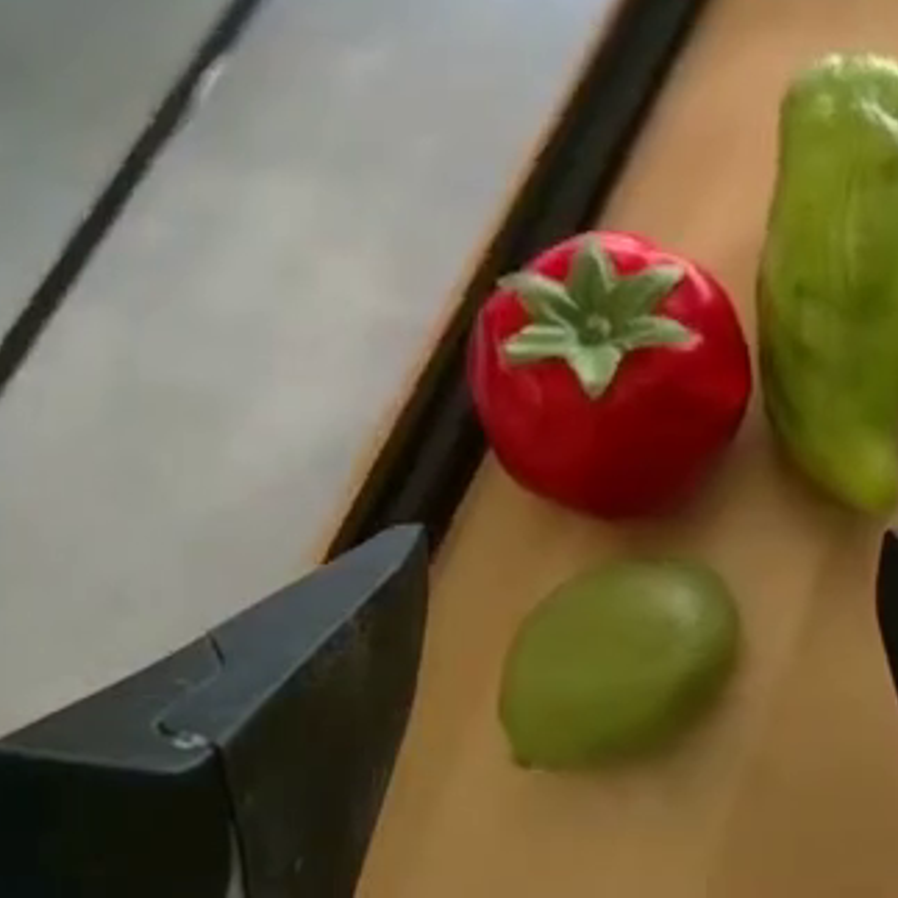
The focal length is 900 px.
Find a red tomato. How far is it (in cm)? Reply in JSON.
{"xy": [607, 354], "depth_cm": 19.4}
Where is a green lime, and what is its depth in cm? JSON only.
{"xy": [624, 646], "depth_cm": 19.1}
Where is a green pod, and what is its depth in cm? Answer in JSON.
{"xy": [854, 262], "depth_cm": 21.0}
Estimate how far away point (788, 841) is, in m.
0.205
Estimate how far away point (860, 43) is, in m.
0.287
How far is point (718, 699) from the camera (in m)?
0.221
